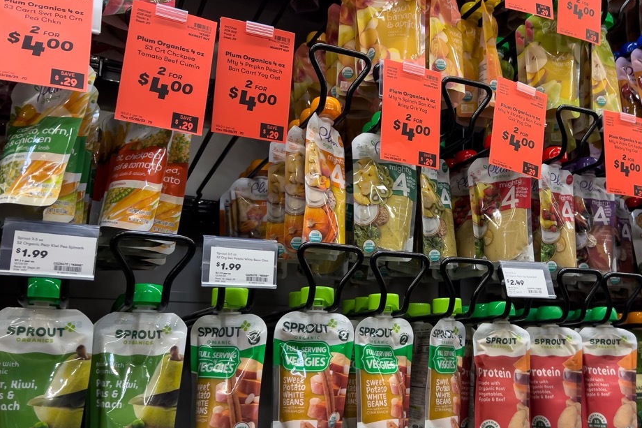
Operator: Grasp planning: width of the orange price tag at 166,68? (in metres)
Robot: Approximately 0.068 metres
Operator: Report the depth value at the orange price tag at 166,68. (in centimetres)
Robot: Approximately 66.7 centimetres
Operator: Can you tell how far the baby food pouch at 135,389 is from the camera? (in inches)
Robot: Approximately 24.6 inches
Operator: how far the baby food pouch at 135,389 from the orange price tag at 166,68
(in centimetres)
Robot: Approximately 24.7 centimetres
